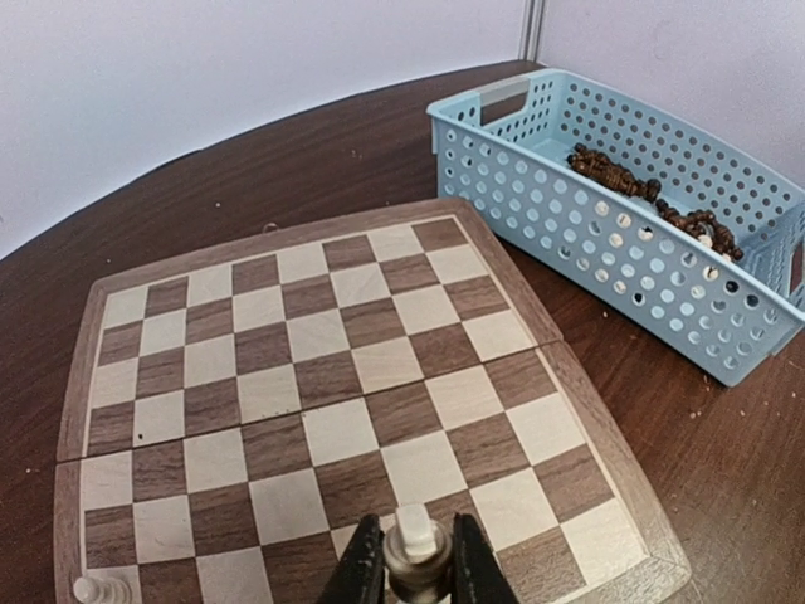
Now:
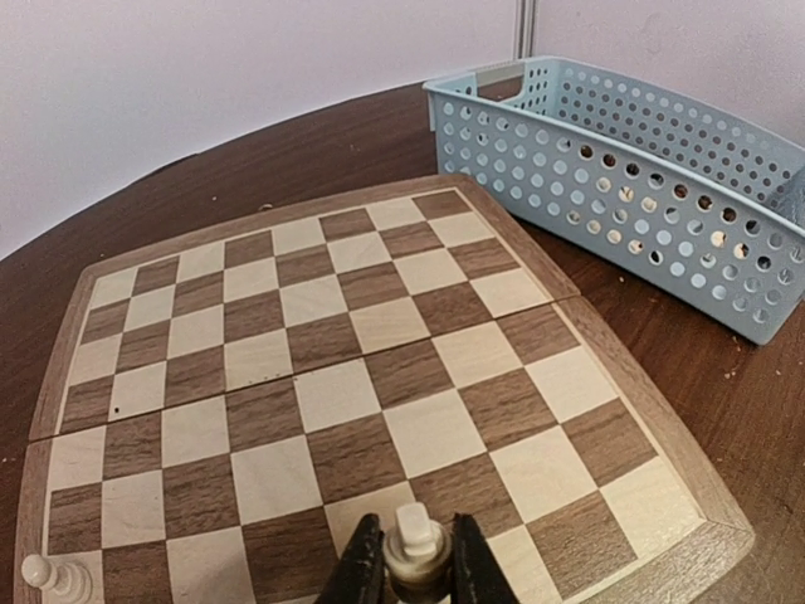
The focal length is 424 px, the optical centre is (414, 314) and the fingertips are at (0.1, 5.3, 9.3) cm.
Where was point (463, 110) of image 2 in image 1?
[465, 139]
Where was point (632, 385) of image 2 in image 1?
[599, 432]
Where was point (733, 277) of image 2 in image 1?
[709, 326]
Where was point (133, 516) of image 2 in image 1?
[165, 536]
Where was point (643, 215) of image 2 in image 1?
[630, 261]
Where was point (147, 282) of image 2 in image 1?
[158, 303]
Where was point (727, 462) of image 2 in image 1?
[681, 498]
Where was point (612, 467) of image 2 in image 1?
[573, 506]
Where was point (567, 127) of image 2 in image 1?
[565, 172]
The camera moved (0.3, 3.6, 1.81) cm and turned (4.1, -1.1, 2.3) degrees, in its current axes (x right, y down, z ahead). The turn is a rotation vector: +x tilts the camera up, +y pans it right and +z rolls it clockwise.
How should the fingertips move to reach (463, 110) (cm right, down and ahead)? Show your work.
Match in image 1: (465, 139)
Lens distortion: too large to triangulate
Depth by eye ≈ 26.0 cm
Right of the camera ≈ 3.3 cm
Down from the camera ≈ -13.6 cm
From the fingertips = (right, down, depth) − fingertips = (3.3, -13.6, 26.0) − (0.1, 5.3, 9.3) = (3.2, -18.9, 16.7) cm
Would closing now pinch that exact spot? no
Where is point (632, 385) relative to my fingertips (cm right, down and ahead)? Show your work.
Match in image 1: (599, 432)
Lens distortion: noticeable, but triangulation still works here
Corrected for the turn = (599, 432) rotated by (-4.1, 1.1, -2.3) degrees = (618, 459)
Parallax in y = 459 − 385 = 74 px
Pixels from centre = 459 − 314 = 145 px
Depth = (focal length × move down − pixels from centre × move ahead) / parallax = (424 × 3.6 − 145 × 1.81) / 74 = (1526.4 − 262.45) / 74 = 1263.95 / 74 = 17.1 cm
Right of the camera ≈ 9.7 cm
Down from the camera ≈ 3.2 cm
From the fingertips = (right, down, depth) − fingertips = (9.7, 3.2, 17.1) − (0.1, 5.3, 9.3) = (9.6, -2.1, 7.8) cm
Would closing now pinch that exact spot? no
